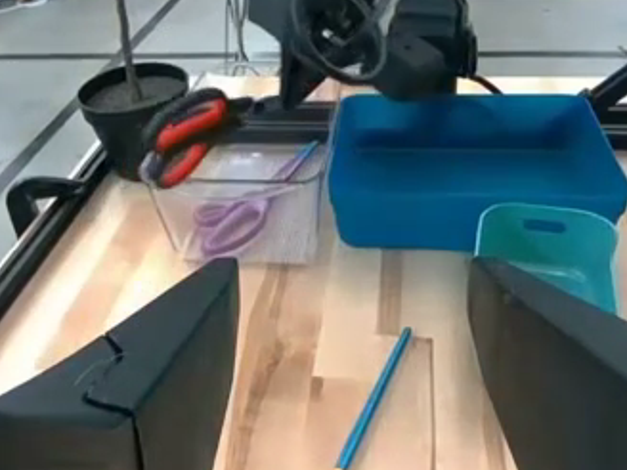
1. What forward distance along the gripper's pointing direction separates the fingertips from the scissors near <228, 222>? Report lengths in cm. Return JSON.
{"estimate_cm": 38.9}
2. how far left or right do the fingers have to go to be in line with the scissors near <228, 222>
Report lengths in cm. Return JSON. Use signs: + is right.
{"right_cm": -7.3}
